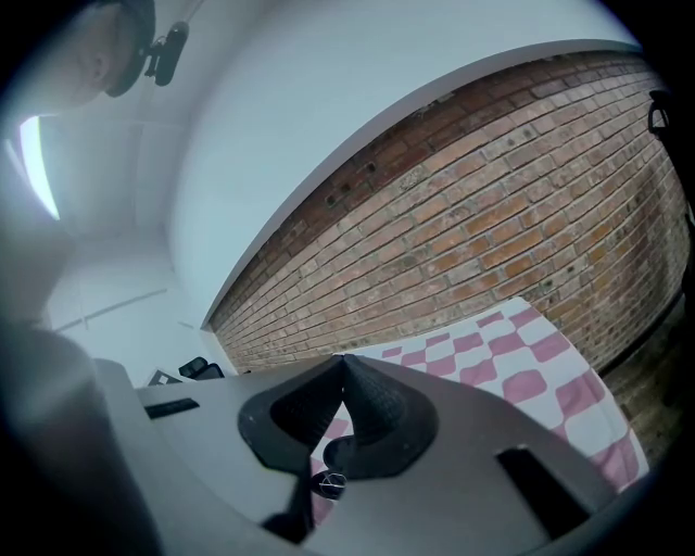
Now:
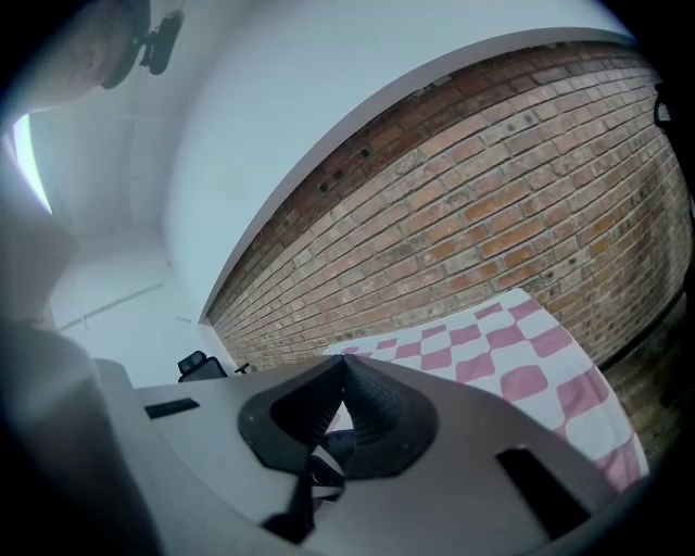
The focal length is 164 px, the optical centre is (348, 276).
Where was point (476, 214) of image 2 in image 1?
[477, 227]
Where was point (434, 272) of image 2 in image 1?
[438, 282]
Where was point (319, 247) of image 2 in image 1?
[326, 257]
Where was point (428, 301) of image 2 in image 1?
[432, 310]
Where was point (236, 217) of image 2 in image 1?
[244, 227]
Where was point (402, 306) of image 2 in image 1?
[406, 316]
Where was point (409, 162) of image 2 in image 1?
[414, 177]
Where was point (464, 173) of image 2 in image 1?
[466, 187]
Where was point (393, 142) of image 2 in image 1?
[399, 158]
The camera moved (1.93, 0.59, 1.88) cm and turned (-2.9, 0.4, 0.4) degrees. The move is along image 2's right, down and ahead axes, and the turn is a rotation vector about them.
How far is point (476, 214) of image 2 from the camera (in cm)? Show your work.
Match in image 1: (477, 227)
Lens distortion: too large to triangulate
Depth ≈ 39.2 cm
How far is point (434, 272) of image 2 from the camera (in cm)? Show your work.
Match in image 1: (438, 282)
Lens distortion: small
Corrected for the turn = (438, 282) rotated by (2.9, -0.4, -0.4) degrees = (436, 273)
Disparity in x = 436 - 434 = 2 px, too small to triangulate
Depth ≈ 49.4 cm
